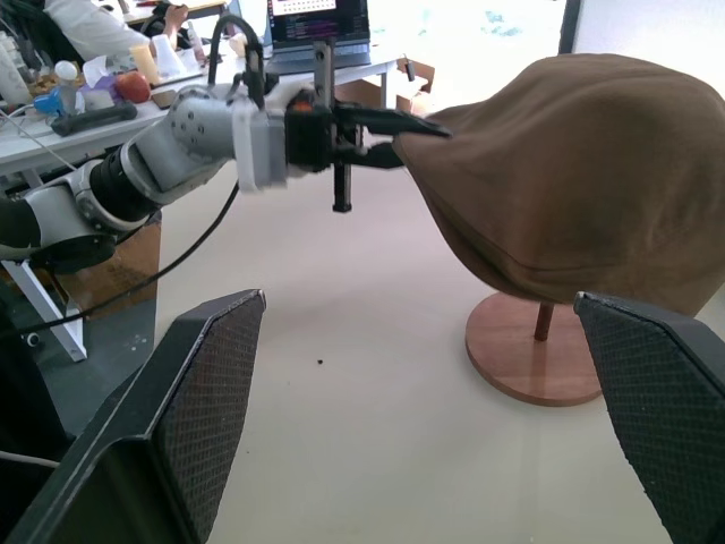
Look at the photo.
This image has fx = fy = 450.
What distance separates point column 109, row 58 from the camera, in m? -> Point column 109, row 58 lies at roughly 1.295 meters from the camera.
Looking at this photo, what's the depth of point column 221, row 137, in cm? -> The depth of point column 221, row 137 is 33.9 centimeters.
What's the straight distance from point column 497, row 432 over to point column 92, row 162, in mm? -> The straight-line distance between point column 497, row 432 and point column 92, row 162 is 419 millimeters.
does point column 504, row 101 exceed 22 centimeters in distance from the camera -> yes
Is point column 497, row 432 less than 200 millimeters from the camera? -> no
